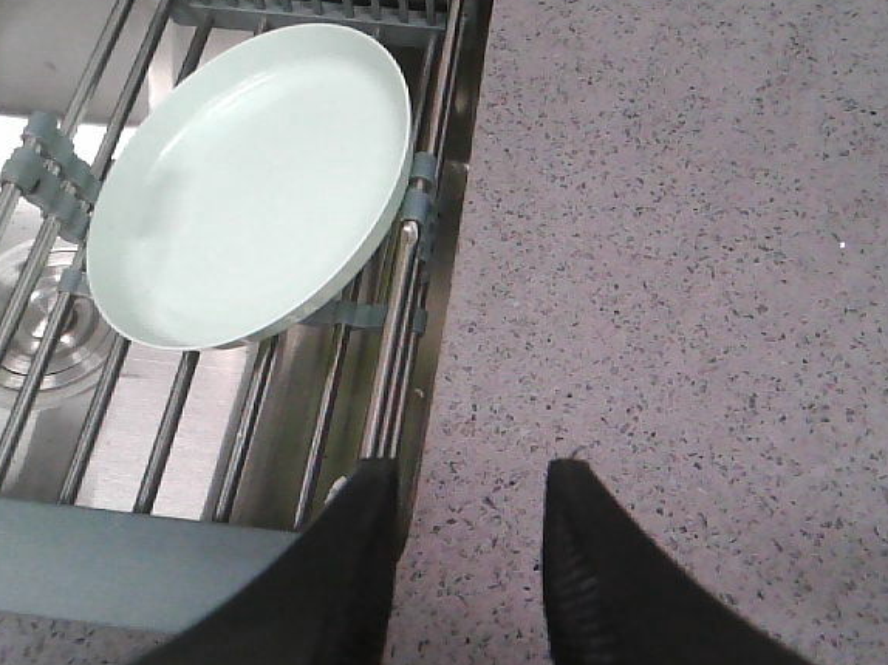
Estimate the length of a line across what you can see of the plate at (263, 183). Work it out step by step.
Physical size ≈ 17.7 cm
Edge pixels: (117, 330), (390, 57)
Size in the image = √((390 − 117)² + (330 − 57)²) = 386 px
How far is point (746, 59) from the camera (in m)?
0.36
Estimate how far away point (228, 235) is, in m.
0.38
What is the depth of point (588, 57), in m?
0.37
